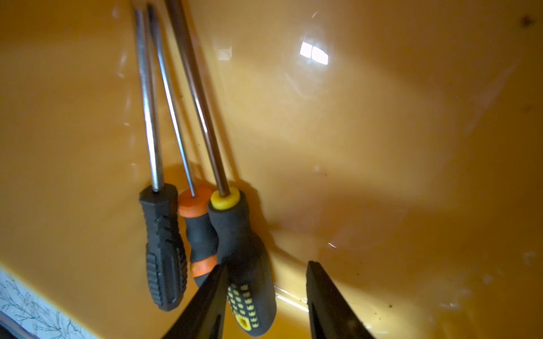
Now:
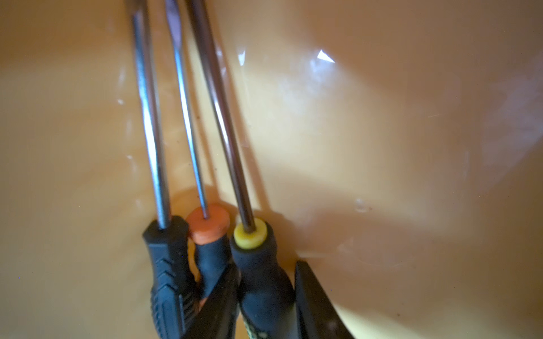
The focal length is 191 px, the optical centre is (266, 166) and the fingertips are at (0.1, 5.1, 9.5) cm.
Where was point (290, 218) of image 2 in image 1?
[258, 187]
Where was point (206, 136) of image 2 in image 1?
[188, 114]
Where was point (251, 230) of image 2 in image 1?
[226, 195]
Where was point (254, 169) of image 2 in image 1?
[226, 142]
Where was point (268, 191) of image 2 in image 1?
[238, 163]
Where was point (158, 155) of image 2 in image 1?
[153, 123]
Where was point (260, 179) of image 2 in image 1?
[232, 151]
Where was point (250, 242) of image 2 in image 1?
[225, 204]
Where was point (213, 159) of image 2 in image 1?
[195, 135]
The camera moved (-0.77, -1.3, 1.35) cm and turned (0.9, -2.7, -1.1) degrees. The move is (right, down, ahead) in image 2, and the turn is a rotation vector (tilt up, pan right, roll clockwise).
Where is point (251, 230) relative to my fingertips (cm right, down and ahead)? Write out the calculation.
Same point in image 1: (226, 195)
Lens distortion: small
Corrected for the turn = (226, 195) rotated by (-0.9, 2.7, 1.1) degrees = (235, 197)
Parallax in y = 197 - 230 = -33 px
Pixels from centre = 197 - 166 = 31 px
Depth = (focal length · move down - pixels from centre · move ahead) / parallax = (191 · (-1.3) - 31 · 1.35) / (-33) = (-248.3 - 41.85) / (-33) = -290.15 / (-33) = 8.8 cm
Right of the camera = (x - centre x) · depth / focal length = (251 - 266) · 8.8 / 191 = -0.7 cm
Down from the camera = (y - centre y) · depth / focal length = (230 - 166) · 8.8 / 191 = 2.9 cm
From the fingertips = (right, down, depth) - fingertips = (-0.7, 2.9, 8.8) - (0.1, 5.1, 9.5) = (-0.8, -2.2, -0.7) cm
Between the fingers? no
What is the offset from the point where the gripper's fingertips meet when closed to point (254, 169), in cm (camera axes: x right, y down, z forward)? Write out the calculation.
Same point in image 1: (226, 142)
Lens distortion: small
Corrected for the turn = (226, 142) rotated by (-0.9, 2.7, 1.1) degrees = (236, 145)
Parallax in y = 145 - 169 = -24 px
Pixels from centre = 145 - 166 = -21 px
Depth = (focal length · move down - pixels from centre · move ahead) / parallax = (191 · (-1.3) - (-21) · 1.35) / (-24) = (-248.3 - (-28.35)) / (-24) = -219.95 / (-24) = 9.2 cm
Right of the camera = (x - centre x) · depth / focal length = (254 - 266) · 9.2 / 191 = -0.6 cm
Down from the camera = (y - centre y) · depth / focal length = (169 - 166) · 9.2 / 191 = 0.1 cm
From the fingertips = (right, down, depth) - fingertips = (-0.6, 0.1, 9.2) - (0.1, 5.1, 9.5) = (-0.7, -5.0, -0.3) cm
Between the fingers? no
